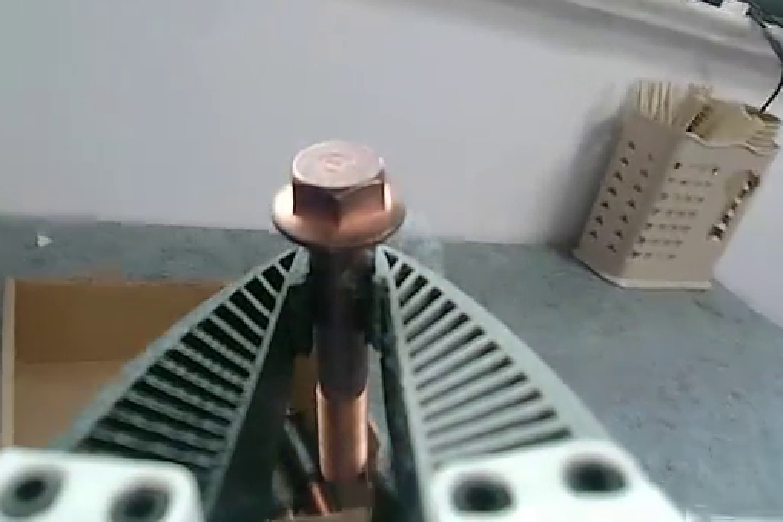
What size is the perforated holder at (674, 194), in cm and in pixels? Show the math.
Physical size ≈ 14.9 cm
Edges: (643, 286), (699, 138)
Apparent size = sqrt((699 - 643)^2 + (286 - 138)^2) = 158 px
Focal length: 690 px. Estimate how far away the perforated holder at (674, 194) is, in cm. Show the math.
Depth = focal length * physical size / apparent size = 690 * 14.9 / 158 = 65.1 cm
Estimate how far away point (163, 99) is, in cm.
48.7
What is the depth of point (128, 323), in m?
0.371
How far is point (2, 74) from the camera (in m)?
0.436
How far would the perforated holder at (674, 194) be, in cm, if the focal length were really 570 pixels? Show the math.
Depth = focal length * physical size / apparent size = 570 * 14.9 / 158 = 53.8 cm
